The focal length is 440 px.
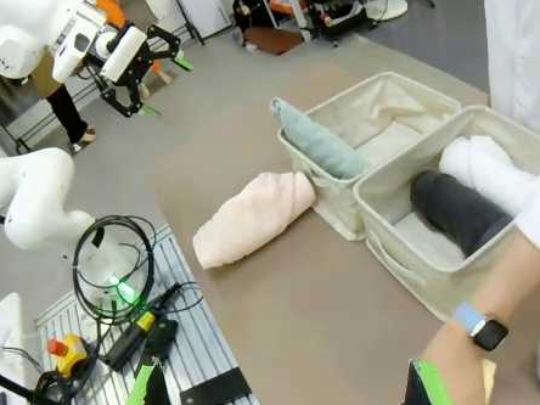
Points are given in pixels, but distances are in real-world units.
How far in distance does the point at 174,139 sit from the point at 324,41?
136.5 cm

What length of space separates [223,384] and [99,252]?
1.379 feet

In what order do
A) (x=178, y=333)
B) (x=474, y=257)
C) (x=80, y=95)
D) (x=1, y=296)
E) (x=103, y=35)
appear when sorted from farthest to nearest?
(x=80, y=95) > (x=1, y=296) > (x=178, y=333) > (x=103, y=35) > (x=474, y=257)

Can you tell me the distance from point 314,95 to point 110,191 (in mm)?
2239

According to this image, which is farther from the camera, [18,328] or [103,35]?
[18,328]

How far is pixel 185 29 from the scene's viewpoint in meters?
4.128

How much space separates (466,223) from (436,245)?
0.305 feet

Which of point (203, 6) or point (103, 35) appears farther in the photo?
point (203, 6)

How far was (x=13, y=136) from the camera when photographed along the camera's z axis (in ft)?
12.599

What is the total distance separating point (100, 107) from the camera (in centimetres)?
416.8

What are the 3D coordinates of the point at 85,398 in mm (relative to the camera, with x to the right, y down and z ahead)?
(-436, 446, 893)

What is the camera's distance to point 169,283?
1.037 metres

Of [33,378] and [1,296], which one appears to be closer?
[33,378]

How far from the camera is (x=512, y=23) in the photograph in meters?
0.555

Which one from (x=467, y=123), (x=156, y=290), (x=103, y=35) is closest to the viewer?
(x=103, y=35)

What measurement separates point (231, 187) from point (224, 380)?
0.407 m

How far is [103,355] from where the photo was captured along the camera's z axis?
91.8 centimetres

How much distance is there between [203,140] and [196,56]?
319.3 centimetres

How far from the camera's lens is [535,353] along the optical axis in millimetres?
498

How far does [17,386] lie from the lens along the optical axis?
1.868ft

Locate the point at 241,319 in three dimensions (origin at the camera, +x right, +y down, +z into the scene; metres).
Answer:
(-0.049, 0.195, 0.720)

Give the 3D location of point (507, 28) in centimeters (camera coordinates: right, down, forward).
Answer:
(36.0, -27.6, 57.3)

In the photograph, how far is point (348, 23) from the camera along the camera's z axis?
3154 millimetres
